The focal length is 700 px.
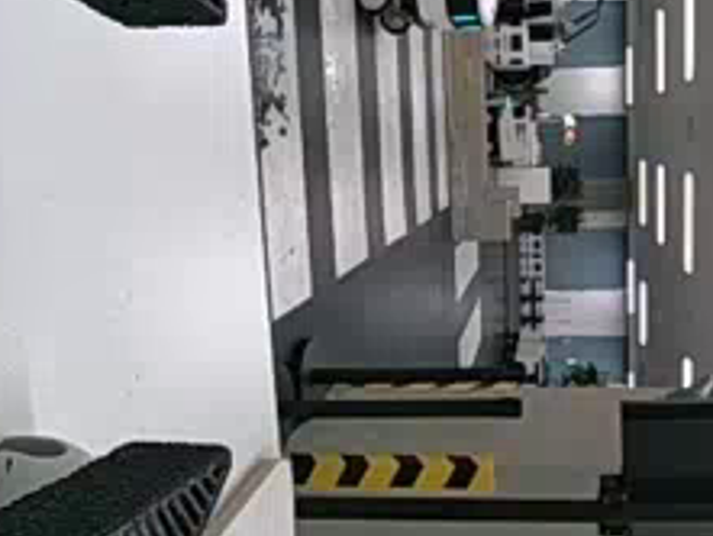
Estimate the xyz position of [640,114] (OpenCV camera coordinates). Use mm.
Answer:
(4040, -2194, 9406)

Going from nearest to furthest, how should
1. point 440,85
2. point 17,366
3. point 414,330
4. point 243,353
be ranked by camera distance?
point 17,366 < point 243,353 < point 414,330 < point 440,85

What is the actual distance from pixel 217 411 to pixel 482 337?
8.602 m

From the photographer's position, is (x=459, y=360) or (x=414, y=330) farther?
(x=459, y=360)

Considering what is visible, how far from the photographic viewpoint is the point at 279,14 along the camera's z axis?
2.662m

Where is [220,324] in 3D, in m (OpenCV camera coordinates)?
(-0.109, 0.046, 0.619)

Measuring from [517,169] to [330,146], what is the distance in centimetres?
696.0

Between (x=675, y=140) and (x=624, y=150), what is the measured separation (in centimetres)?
138.6

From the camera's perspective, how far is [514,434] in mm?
2553

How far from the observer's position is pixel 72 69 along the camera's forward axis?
0.441 metres

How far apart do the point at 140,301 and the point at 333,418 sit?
6.666 ft

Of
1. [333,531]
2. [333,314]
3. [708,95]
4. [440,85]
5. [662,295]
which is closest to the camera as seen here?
[333,531]

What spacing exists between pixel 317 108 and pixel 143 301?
8.739ft

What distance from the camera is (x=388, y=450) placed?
2.535m

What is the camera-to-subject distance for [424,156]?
536.4 cm

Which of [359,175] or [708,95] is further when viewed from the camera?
[708,95]

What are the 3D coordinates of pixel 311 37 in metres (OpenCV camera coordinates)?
(-0.182, -0.973, 2.987)

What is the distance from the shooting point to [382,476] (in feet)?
8.037

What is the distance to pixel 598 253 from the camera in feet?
33.297

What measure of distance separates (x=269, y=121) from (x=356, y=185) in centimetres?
107.3

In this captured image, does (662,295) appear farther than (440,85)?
Yes

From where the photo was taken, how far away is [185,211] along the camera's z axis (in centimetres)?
56.1

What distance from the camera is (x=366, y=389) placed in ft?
10.182
